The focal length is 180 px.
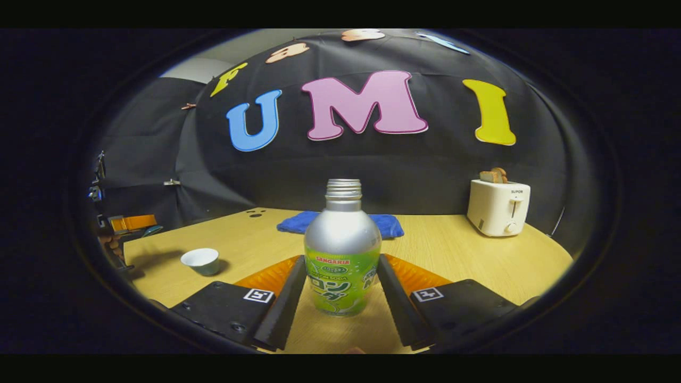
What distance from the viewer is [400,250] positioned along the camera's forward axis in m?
0.325

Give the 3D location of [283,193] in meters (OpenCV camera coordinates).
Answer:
(-0.234, -0.011, 0.659)

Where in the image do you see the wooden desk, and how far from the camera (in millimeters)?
(468,260), 227 millimeters

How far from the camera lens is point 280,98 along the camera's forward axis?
52.4 cm

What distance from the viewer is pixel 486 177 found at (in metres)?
0.323

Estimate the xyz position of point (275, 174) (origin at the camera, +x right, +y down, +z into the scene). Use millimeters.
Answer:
(-264, -95, 640)

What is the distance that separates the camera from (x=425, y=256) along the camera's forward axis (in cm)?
28.3

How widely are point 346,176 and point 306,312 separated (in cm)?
47.8

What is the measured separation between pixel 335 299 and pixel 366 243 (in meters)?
0.073

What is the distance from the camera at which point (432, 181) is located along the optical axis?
48.6cm

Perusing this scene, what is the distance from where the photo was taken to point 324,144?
55.3 cm

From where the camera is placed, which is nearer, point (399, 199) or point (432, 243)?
point (432, 243)

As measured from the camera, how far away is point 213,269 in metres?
0.220

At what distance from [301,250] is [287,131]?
47.2 cm

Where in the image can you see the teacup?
(200, 260)

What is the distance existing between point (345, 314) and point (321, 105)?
0.622 m

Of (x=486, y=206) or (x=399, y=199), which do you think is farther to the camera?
(x=399, y=199)

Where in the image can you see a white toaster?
(498,206)

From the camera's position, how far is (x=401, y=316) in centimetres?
6.8

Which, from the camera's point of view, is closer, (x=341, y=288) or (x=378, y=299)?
(x=341, y=288)
